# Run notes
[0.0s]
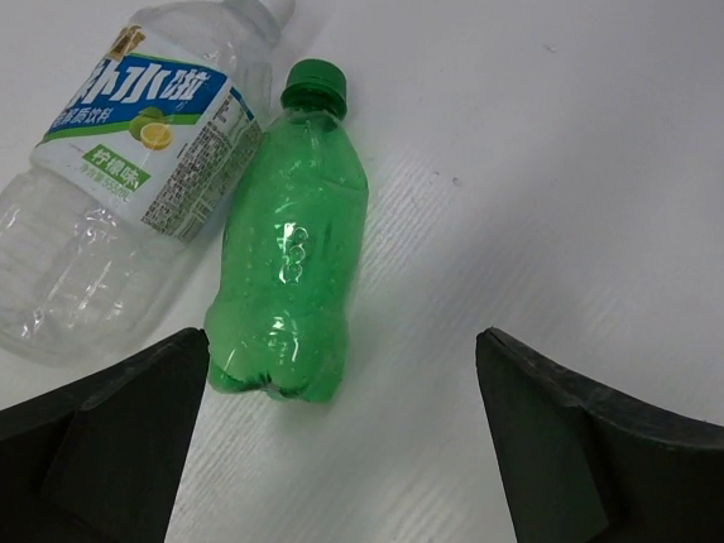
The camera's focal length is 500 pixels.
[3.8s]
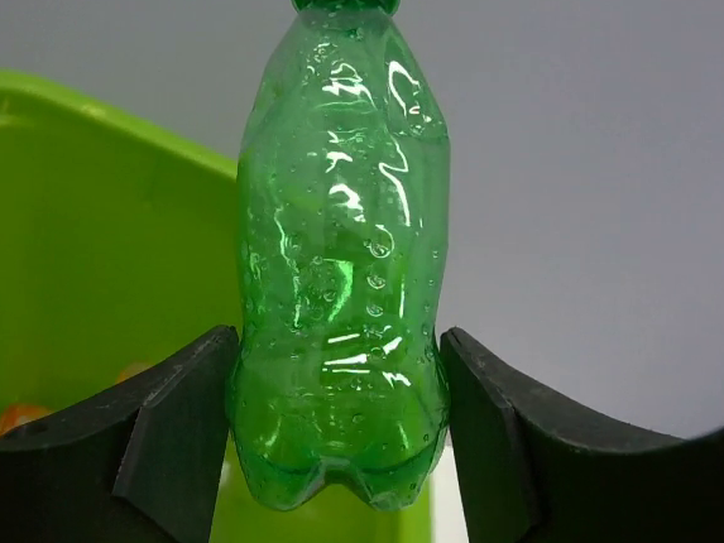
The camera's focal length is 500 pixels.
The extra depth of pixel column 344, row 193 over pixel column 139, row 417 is 3.3 centimetres.
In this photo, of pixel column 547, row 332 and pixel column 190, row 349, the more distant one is pixel column 547, row 332.
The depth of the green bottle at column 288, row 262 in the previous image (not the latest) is 19.6 centimetres.
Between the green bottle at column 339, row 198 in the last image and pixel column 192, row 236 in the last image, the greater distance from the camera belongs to pixel column 192, row 236 in the last image.
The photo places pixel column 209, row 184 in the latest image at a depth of 31.3 centimetres.
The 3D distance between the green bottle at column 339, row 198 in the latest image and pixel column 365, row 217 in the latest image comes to 0.8 centimetres.
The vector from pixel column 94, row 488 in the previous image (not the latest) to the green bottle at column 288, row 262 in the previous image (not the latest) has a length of 11.9 centimetres.
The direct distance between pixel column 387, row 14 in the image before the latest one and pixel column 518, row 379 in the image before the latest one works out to 23.3 centimetres.
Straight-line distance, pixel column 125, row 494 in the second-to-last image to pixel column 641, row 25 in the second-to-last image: 32.2 centimetres.
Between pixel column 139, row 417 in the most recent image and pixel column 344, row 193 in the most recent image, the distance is 6.4 centimetres.
